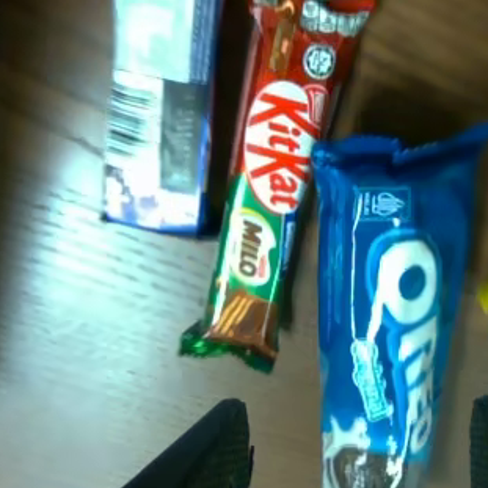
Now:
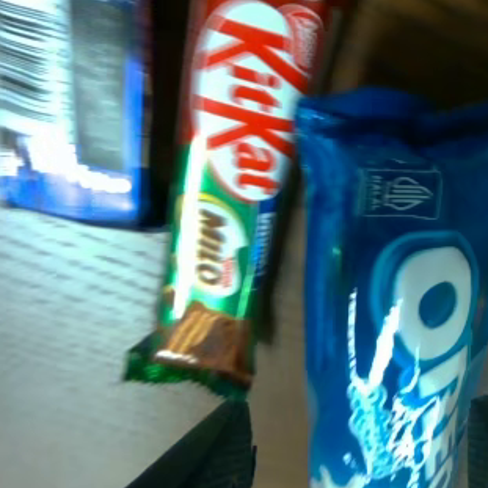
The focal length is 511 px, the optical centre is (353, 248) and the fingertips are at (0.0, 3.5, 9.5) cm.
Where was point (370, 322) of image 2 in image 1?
[365, 297]
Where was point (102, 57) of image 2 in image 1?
[183, 118]
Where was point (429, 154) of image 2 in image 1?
[401, 177]
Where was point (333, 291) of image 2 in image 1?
[338, 275]
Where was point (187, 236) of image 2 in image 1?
[233, 240]
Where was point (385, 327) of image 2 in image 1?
[375, 299]
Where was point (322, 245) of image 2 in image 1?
[330, 242]
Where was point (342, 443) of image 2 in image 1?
[347, 394]
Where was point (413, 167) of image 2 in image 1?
[390, 186]
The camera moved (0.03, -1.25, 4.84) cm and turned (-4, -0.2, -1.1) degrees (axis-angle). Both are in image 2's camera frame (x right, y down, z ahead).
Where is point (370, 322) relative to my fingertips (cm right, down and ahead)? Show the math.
Match in image 1: (365, 297)
Lens distortion: small
Corrected for the turn = (365, 297) rotated by (4, 0.2, 1.1) degrees = (366, 261)
Disparity in y = 261 - 322 = -61 px
Pixels from centre = 261 - 248 = 13 px
Depth = (focal length × move down - pixels from centre × move ahead) / disparity = (511 × (-1.25) - 13 × 4.84) / (-61) = (-638.75 - 62.92) / (-61) = -701.67 / (-61) = 11.5 cm
Right of the camera = (x - centre x) × depth / focal length = (370 - 353) × 11.5 / 511 = 0.4 cm
Down from the camera = (y - centre y) × depth / focal length = (322 - 248) × 11.5 / 511 = 1.7 cm
From the fingertips = (right, down, depth) - fingertips = (0.4, 1.7, 11.5) - (0.0, 3.5, 9.5) = (0.4, -1.8, 2.0) cm
Between the fingers? no
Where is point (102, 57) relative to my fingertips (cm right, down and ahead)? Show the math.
Match in image 1: (183, 118)
Lens distortion: small
Corrected for the turn = (183, 118) rotated by (4, 0.2, 1.1) degrees = (184, 76)
Disparity in x = 184 - 102 = 82 px
Pixels from centre = 184 - 353 = -169 px
Depth = (focal length × move right - pixels from centre × move ahead) / disparity = (511 × 0.03 - (-169) × 4.84) / 82 = (15.33 - (-817.96)) / 82 = 833.29 / 82 = 10.2 cm
Right of the camera = (x - centre x) × depth / focal length = (102 - 353) × 10.2 / 511 = -5.0 cm
Down from the camera = (y - centre y) × depth / focal length = (57 - 248) × 10.2 / 511 = -3.8 cm
From the fingertips = (right, down, depth) - fingertips = (-5.0, -3.8, 10.2) - (0.0, 3.5, 9.5) = (-5.0, -7.3, 0.7) cm
Between the fingers? no
